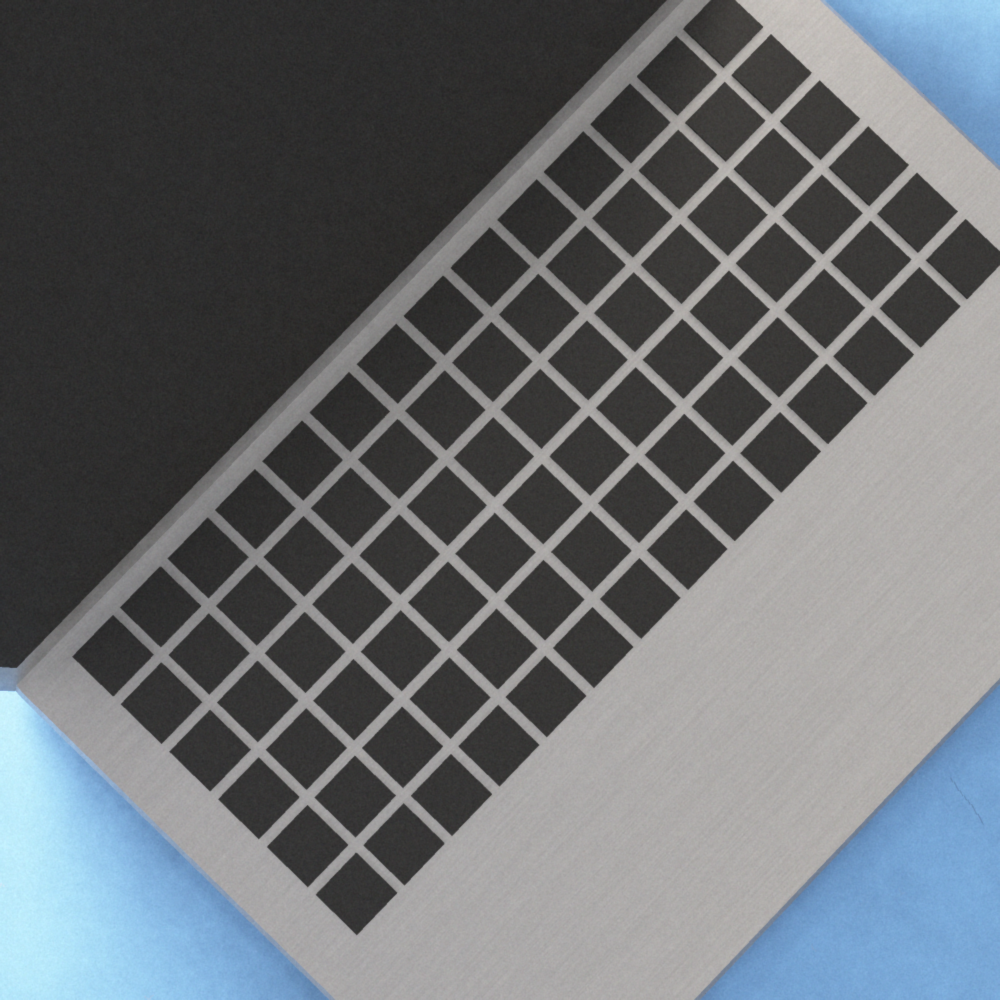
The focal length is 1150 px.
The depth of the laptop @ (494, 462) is 12.7 in.
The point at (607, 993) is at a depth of 12.6 in.
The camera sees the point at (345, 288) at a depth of 11.8 in.
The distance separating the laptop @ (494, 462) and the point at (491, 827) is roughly 4.0 in.
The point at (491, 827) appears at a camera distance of 12.6 in.
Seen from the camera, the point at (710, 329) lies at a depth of 12.7 in.
